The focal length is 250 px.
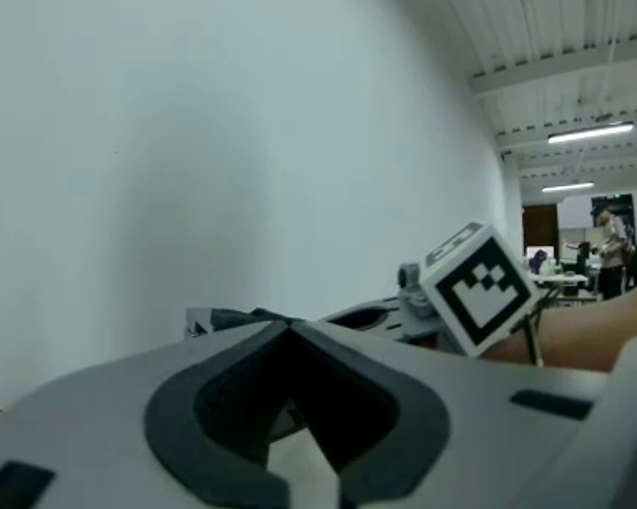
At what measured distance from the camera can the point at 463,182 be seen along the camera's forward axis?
1.49 meters

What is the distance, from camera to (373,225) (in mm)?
725

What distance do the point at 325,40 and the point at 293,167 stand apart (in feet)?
1.33

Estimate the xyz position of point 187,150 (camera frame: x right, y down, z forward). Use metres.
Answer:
(-0.205, -0.157, 0.333)

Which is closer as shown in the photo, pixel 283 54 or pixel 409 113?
pixel 283 54

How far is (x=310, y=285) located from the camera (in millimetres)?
557

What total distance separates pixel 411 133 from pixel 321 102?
534mm

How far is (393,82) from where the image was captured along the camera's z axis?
80.7 cm

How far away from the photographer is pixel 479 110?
239.4 cm

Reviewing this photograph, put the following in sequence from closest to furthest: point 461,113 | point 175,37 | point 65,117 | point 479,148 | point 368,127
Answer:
point 65,117
point 175,37
point 368,127
point 461,113
point 479,148

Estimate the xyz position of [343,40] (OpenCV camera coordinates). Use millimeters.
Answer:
(97, -633, 586)

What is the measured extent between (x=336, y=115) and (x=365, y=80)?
234 mm

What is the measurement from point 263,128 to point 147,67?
0.24 metres

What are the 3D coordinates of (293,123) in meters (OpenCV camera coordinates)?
(-0.049, -0.276, 0.481)

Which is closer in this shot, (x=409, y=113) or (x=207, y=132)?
(x=207, y=132)

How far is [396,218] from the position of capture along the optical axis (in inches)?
32.52

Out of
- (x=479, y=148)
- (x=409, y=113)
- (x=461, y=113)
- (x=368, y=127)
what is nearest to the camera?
(x=368, y=127)

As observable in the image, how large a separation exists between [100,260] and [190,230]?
138 millimetres

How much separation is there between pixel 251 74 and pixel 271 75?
0.170ft

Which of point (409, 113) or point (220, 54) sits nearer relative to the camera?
point (220, 54)

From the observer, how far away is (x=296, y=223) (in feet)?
1.69

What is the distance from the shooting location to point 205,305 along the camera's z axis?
0.39 m

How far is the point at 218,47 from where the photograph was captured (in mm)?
333
